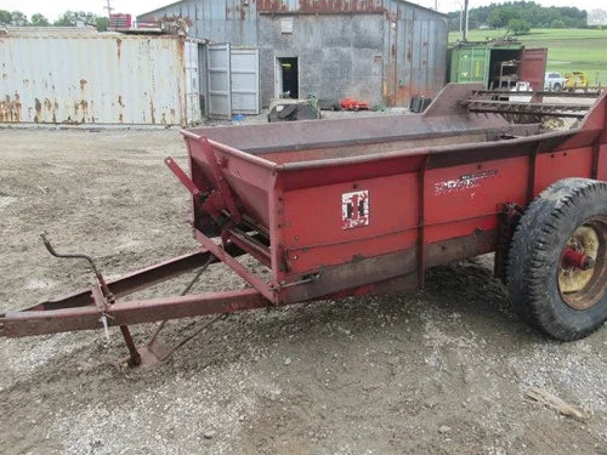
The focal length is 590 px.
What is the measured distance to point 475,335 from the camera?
12.5 feet

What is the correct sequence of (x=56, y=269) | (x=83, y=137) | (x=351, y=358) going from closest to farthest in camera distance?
(x=351, y=358)
(x=56, y=269)
(x=83, y=137)

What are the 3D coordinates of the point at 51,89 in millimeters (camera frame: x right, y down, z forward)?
(-6432, -3544, 15236)

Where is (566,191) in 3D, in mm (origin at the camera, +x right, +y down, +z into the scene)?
(1593, -220, 3504)

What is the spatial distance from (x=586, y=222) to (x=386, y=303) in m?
1.45

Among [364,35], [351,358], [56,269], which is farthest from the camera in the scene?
[364,35]

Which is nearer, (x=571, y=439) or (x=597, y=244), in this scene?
(x=571, y=439)

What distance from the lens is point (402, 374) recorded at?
341 centimetres

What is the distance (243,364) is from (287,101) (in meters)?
13.1

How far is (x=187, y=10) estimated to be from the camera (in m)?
21.3

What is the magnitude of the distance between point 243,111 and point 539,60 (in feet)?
40.6

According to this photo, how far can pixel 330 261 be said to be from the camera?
123 inches

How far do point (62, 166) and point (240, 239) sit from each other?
22.0 ft

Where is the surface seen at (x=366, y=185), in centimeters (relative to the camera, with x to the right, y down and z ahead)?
(33, -23, 311)

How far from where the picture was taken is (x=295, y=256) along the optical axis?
3004mm

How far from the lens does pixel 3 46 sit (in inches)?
592

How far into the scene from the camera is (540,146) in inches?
145

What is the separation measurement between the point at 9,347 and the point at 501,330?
313 cm

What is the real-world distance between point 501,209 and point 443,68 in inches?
756

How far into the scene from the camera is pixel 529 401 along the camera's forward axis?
3173mm

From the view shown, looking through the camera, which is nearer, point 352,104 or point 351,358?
point 351,358

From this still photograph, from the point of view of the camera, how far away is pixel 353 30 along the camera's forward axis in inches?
818

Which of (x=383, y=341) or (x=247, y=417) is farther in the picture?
(x=383, y=341)
